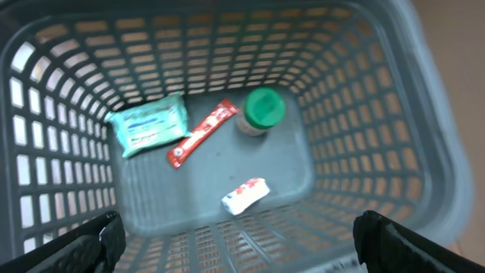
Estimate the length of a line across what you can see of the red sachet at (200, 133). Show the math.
Physical size ≈ 15.3 cm
Edge pixels: (170, 162), (232, 104)
Size in the image = √((232 − 170)² + (162 − 104)²) = 85 px
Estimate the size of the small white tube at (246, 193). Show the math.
Physical size ≈ 7.7 cm
Edge pixels: (226, 209), (265, 181)
Size in the image = √((265 − 226)² + (209 − 181)²) = 48 px
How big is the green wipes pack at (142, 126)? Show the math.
Physical size ≈ 11.9 cm
Edge pixels: (116, 136), (186, 112)
Size in the image = √((186 − 116)² + (136 − 112)²) = 74 px
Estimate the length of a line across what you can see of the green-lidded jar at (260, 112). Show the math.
Physical size ≈ 6.0 cm
Edge pixels: (247, 99), (273, 125)
Size in the image = √((273 − 247)² + (125 − 99)²) = 37 px
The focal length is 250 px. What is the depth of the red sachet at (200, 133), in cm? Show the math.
Depth = focal length × physical size ÷ size in the image = 250 × 15.3 ÷ 85 = 45.0 cm
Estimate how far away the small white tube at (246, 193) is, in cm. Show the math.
Depth = focal length × physical size ÷ size in the image = 250 × 7.7 ÷ 48 = 40.1 cm
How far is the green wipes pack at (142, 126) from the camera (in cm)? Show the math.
Depth = focal length × physical size ÷ size in the image = 250 × 11.9 ÷ 74 = 40.2 cm
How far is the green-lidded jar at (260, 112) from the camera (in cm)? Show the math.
Depth = focal length × physical size ÷ size in the image = 250 × 6.0 ÷ 37 = 40.5 cm
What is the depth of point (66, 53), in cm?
25.4
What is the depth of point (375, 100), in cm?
31.6
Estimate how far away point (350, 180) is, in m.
0.38
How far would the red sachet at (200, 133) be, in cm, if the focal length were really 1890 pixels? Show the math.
Depth = focal length × physical size ÷ size in the image = 1890 × 15.3 ÷ 85 = 340.2 cm
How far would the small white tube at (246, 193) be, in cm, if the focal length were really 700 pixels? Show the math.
Depth = focal length × physical size ÷ size in the image = 700 × 7.7 ÷ 48 = 112.3 cm
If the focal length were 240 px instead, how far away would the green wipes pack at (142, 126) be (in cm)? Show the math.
Depth = focal length × physical size ÷ size in the image = 240 × 11.9 ÷ 74 = 38.6 cm
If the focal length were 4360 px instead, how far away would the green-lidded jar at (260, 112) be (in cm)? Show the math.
Depth = focal length × physical size ÷ size in the image = 4360 × 6.0 ÷ 37 = 707.0 cm
